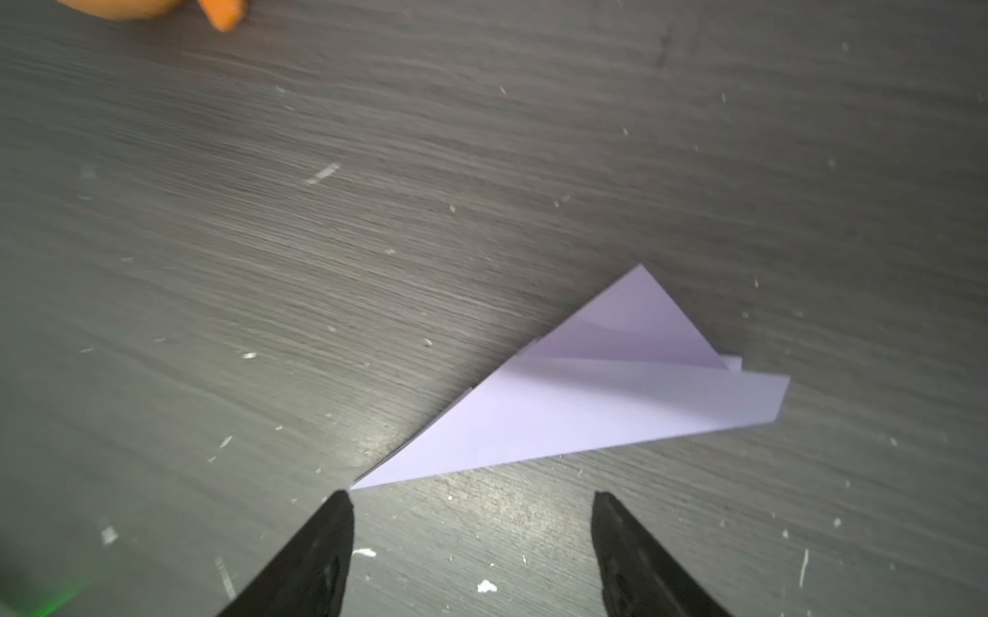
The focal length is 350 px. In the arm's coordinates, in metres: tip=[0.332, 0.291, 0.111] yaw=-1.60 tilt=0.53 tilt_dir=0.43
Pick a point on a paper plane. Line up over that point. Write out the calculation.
Paper plane: at (588, 412)
Going straight down, the gripper lands at: (512, 415)
Offset right in the picture: about 0.038 m
Offset up in the picture: about 0.005 m
Picture right, in the arm's axes = (cos(yaw), sin(yaw)) = (cos(-1.60), sin(-1.60)) = (-0.029, -1.000)
Picture up, in the arm's axes = (-sin(yaw), cos(yaw)) = (1.000, -0.029)
Move = offset right * picture right + offset up * picture up = 0.038 * (-0.029, -1.000) + 0.005 * (1.000, -0.029) = (0.004, -0.038) m
New position = tip + move = (0.332, 0.291) + (0.004, -0.038) = (0.336, 0.253) m
Distance to move = sqrt(0.004^2 + (-0.038)^2) = 0.038 m
Lined up to begin with (within 0.02 m)? 0.038 >= 0.02, so no
